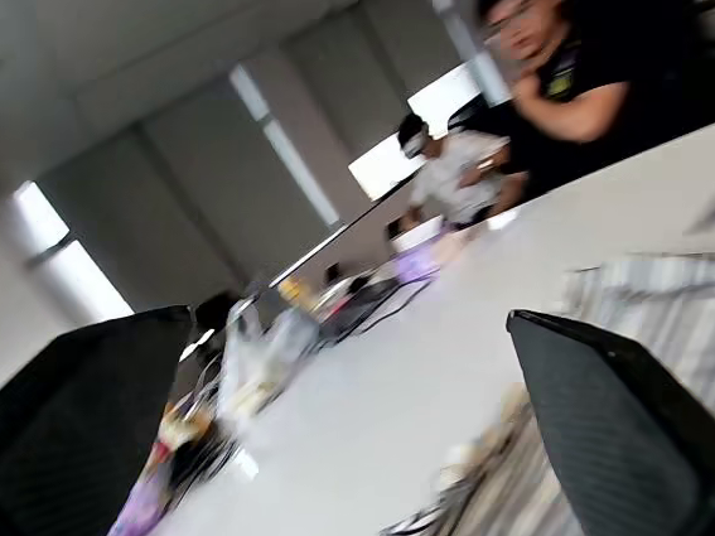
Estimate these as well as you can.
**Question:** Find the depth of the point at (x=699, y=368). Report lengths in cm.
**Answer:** It's roughly 21.7 centimeters from the lens.

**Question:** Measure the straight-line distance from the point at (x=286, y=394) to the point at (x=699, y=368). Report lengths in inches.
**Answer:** Roughly 30.0 inches.

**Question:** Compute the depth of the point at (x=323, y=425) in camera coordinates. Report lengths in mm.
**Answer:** 549 millimeters from the camera.

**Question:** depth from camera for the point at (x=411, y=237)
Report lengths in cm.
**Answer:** The depth is 91.1 centimeters.

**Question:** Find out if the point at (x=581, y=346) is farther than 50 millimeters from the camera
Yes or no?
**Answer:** Yes

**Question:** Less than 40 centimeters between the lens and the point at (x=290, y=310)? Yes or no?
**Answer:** No

